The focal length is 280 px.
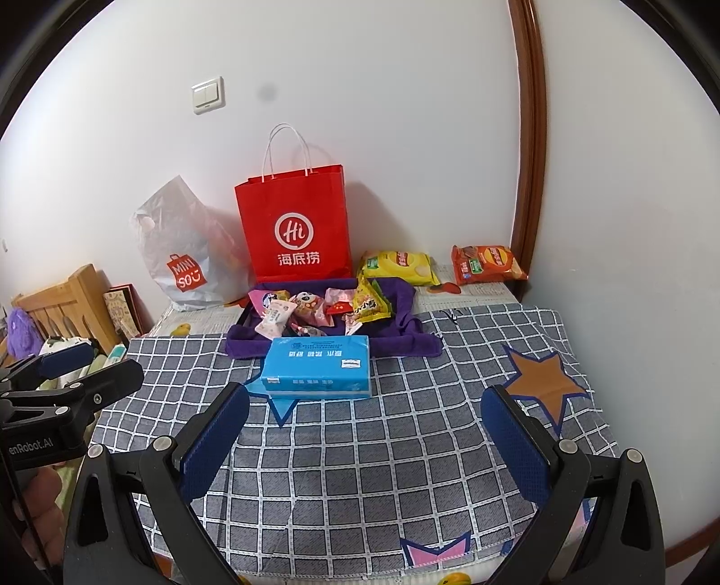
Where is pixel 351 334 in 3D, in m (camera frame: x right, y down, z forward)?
(-0.023, 0.045, 0.440)

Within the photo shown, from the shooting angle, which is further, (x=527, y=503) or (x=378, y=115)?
(x=378, y=115)

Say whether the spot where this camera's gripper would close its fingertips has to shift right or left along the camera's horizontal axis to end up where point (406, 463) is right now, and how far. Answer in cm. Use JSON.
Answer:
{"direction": "right", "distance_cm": 4.9}

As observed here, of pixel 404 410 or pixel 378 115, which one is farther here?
pixel 378 115

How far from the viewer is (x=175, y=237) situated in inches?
18.44

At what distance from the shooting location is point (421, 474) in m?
0.287

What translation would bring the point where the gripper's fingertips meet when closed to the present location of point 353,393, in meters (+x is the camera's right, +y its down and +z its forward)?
(-0.018, 0.088, 0.252)

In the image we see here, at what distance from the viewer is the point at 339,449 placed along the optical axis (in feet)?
1.061

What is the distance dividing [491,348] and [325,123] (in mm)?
591

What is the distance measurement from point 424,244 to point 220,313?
0.540m

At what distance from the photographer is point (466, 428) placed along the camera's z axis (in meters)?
0.333

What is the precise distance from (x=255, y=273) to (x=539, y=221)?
2.402ft

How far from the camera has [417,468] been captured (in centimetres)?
29.3

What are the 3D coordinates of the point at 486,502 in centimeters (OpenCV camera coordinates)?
(14.2, 23.2, 24.4)

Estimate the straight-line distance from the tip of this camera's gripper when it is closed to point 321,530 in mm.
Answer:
246

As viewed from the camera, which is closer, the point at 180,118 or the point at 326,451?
the point at 326,451

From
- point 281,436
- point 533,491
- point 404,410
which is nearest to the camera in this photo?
point 533,491

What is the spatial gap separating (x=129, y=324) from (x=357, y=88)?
1022 mm

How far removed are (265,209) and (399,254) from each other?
13.13 inches

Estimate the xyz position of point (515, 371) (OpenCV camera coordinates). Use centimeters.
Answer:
(24.9, 10.9, 40.6)

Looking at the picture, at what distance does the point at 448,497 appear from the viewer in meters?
0.259

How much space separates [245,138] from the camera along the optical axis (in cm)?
52.7

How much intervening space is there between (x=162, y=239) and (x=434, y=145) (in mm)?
649

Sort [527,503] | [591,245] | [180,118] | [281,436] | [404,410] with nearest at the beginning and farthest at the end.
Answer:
[527,503]
[281,436]
[404,410]
[591,245]
[180,118]

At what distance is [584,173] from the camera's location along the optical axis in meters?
0.393

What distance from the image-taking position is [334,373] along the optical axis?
1.196 feet

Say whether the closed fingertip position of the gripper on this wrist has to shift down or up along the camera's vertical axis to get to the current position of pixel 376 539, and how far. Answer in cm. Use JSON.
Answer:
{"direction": "down", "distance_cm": 22.0}
